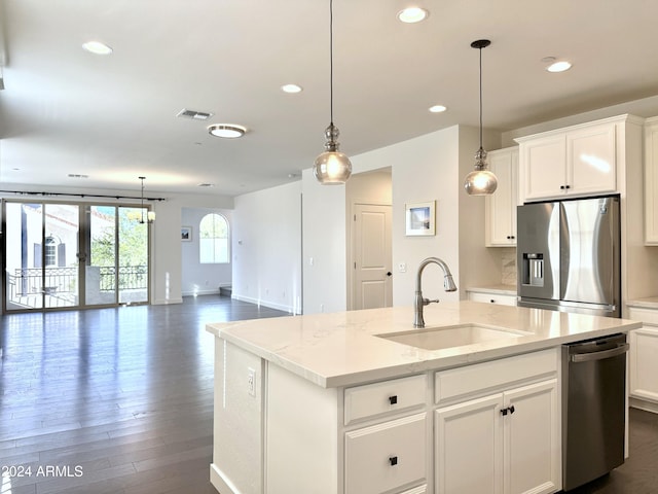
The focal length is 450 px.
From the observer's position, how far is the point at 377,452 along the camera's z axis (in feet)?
5.38

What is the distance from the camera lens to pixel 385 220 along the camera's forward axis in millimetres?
7098

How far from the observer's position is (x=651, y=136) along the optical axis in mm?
3758

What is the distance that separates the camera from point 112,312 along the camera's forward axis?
30.9ft

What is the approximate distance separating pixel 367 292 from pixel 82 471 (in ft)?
15.7

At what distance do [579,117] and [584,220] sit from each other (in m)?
1.32

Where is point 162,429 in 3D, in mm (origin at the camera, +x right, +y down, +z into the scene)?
(-1216, 1337, 3273)

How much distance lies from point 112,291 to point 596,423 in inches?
401

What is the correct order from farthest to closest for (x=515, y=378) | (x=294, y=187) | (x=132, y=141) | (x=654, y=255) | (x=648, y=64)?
(x=294, y=187) > (x=132, y=141) > (x=654, y=255) > (x=648, y=64) > (x=515, y=378)

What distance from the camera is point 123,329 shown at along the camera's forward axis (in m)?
7.37

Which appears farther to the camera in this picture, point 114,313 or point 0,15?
point 114,313

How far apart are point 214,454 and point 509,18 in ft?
9.92

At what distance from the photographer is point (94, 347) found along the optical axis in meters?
6.04

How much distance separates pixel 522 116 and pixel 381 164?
1.90m

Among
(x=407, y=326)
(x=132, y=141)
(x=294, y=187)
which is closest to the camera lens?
(x=407, y=326)

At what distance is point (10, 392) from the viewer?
4.11 m

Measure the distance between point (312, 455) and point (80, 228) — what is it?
10030 millimetres

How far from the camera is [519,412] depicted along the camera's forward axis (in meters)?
2.11

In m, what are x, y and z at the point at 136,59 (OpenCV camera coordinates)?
(-1.36, -1.32, 3.15)

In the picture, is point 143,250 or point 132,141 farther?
point 143,250

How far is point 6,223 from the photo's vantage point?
30.3 ft

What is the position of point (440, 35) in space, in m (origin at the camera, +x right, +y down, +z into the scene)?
(0.70, -1.33, 2.80)

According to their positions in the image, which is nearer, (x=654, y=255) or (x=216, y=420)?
(x=216, y=420)
